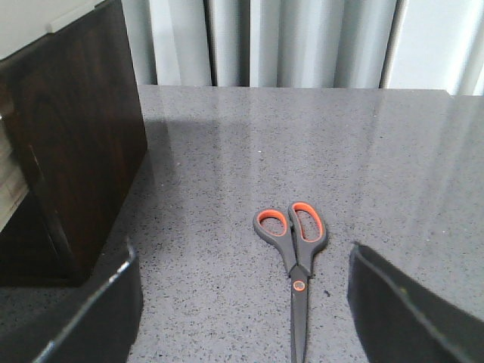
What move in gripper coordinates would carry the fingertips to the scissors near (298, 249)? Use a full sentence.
Move 5.6 cm to the right, 13.0 cm down and 21.9 cm forward.
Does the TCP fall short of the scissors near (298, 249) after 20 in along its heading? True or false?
false
